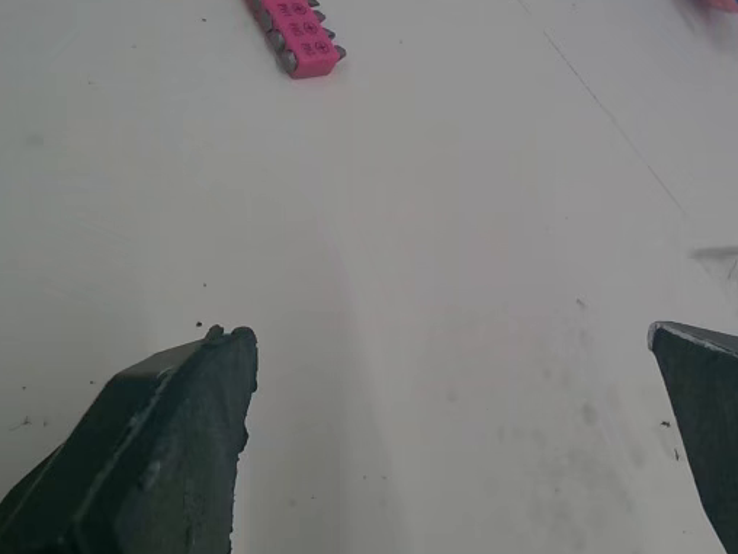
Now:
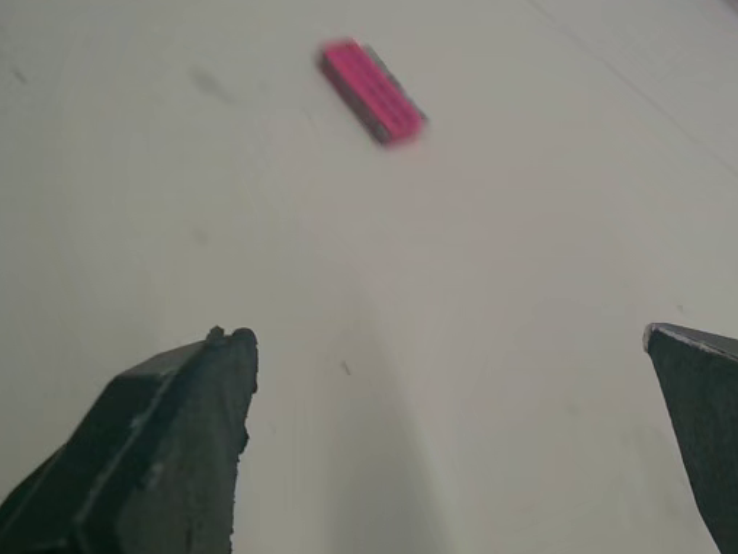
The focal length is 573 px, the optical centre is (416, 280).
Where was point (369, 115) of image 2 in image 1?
[278, 37]
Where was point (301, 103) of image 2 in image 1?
[198, 7]
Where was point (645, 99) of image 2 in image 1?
[583, 85]
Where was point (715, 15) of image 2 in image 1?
[664, 16]
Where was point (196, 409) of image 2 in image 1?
on the gripper
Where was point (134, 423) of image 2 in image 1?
on the gripper
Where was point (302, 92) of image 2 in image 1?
out of view
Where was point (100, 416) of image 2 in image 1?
on the gripper
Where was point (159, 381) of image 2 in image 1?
on the gripper
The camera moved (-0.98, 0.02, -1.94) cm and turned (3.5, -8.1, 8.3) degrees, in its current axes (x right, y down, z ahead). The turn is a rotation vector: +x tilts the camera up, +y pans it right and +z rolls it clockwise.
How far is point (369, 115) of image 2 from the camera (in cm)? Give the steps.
Same point in image 1: (278, 37)
Lens distortion: small
With the camera's turn undone = (278, 37) rotated by (-3.5, 8.1, -8.3) degrees = (334, 99)
Parallax in x = 334 - 369 = -35 px
Pixels from centre = 334 - 416 = -82 px
Depth = (focal length * move right - pixels from centre * move ahead) / parallax = (573 * (-0.98) - (-82) * (-1.94)) / (-35) = (-561.54 - 159.08) / (-35) = -720.62 / (-35) = 20.6 cm
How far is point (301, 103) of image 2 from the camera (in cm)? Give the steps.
Same point in image 1: (198, 7)
Lens distortion: small
With the camera's turn undone = (198, 7) rotated by (-3.5, 8.1, -8.3) degrees = (259, 86)
Parallax in x = 259 - 301 = -42 px
Pixels from centre = 259 - 416 = -157 px
Depth = (focal length * move right - pixels from centre * move ahead) / parallax = (573 * (-0.98) - (-157) * (-1.94)) / (-42) = (-561.54 - 304.58) / (-42) = -866.12 / (-42) = 20.6 cm
